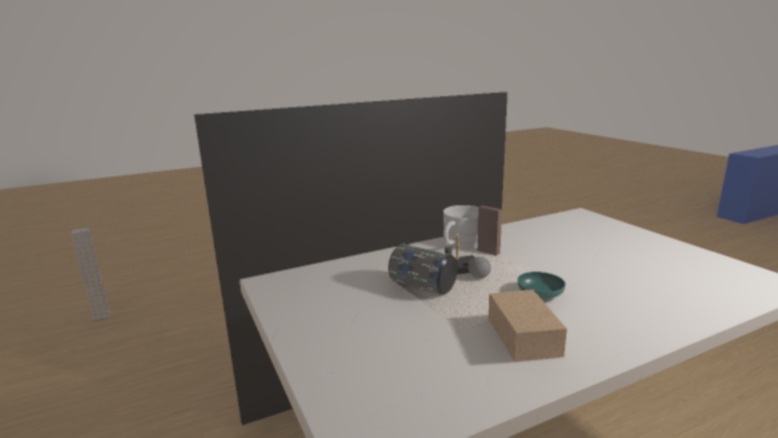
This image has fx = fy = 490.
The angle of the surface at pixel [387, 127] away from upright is 0 deg.
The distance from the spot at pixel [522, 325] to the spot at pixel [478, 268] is 23.6 centimetres.
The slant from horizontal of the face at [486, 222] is 90 deg.
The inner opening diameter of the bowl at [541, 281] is 7.9 centimetres.
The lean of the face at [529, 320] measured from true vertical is 90 deg.
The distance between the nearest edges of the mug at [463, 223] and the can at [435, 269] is 12.2 centimetres.
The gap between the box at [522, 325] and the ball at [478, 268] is 13.0 centimetres.
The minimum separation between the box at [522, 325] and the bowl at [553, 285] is 4.1 centimetres.
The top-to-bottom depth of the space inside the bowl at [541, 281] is 1.9 centimetres.
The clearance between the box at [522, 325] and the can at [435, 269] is 9.5 centimetres.
